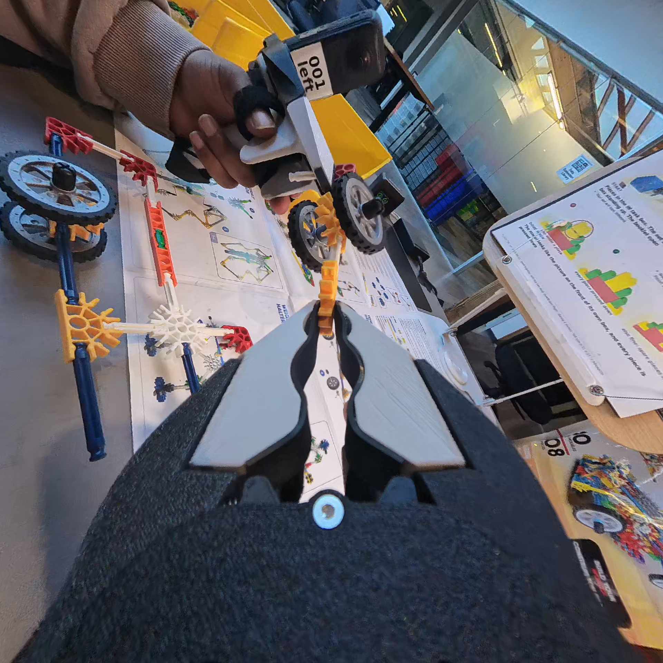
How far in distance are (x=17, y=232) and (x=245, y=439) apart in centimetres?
18.8

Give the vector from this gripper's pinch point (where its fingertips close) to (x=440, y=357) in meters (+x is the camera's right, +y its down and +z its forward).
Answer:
(0.184, 0.059, 0.318)

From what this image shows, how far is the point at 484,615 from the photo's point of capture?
0.040 m

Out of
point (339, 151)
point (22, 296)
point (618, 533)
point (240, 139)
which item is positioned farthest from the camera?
point (339, 151)

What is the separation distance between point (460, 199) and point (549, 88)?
5.025ft

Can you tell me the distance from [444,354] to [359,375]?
1.402 feet

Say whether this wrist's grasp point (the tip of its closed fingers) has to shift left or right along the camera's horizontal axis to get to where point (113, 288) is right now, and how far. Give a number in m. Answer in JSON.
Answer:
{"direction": "left", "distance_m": 0.145}

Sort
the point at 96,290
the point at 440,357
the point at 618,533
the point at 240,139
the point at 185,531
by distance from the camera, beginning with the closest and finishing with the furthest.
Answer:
1. the point at 185,531
2. the point at 96,290
3. the point at 240,139
4. the point at 618,533
5. the point at 440,357

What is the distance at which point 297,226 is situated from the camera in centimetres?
16.8

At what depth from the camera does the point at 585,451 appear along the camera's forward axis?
15.30 inches

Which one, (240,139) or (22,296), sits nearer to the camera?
(22,296)

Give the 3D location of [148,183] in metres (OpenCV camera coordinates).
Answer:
(-0.143, -0.115, 0.216)

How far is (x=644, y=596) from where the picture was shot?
27.0 centimetres

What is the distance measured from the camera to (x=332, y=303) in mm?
131

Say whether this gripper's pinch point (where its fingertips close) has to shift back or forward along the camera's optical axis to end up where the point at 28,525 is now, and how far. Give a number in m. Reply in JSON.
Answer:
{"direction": "back", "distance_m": 0.037}

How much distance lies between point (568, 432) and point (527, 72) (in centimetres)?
545.3

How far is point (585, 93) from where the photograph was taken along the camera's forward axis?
3.301 m

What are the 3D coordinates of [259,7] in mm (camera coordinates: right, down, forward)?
(-128, -574, 492)

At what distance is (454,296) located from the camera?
11.196 ft

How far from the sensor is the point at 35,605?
108mm

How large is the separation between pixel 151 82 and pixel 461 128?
18.183 ft

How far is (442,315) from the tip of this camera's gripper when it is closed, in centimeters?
51.8

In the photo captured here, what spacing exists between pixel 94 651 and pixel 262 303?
0.244 metres

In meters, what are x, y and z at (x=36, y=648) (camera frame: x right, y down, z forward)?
(-0.042, 0.045, 0.040)

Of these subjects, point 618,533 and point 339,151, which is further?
point 339,151

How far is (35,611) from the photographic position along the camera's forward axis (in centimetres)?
10.7

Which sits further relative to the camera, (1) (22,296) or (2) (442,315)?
(2) (442,315)
